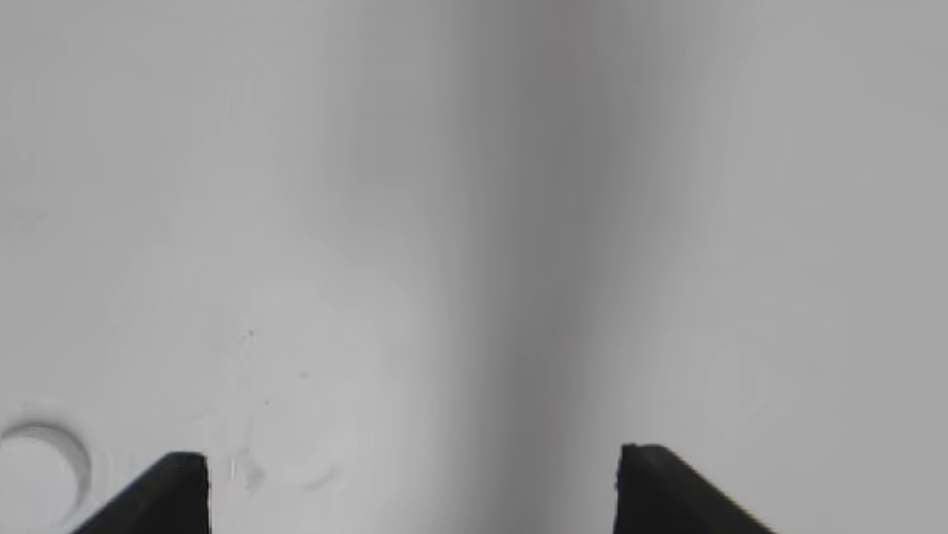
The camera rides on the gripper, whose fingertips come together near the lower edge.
Prompt: Would lining up on the cap at pixel (45,465) mean heading right? Yes or no?
Response: No.

